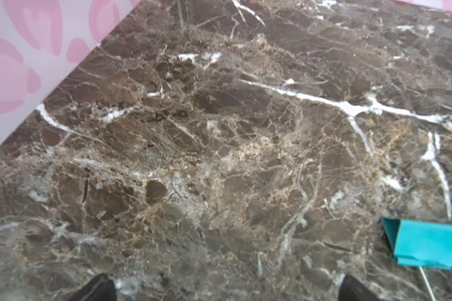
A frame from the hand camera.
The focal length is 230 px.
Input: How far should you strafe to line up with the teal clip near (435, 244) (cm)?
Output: 12.7 centimeters right, more or less.
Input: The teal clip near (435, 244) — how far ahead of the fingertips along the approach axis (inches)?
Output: Around 1.5 inches forward.
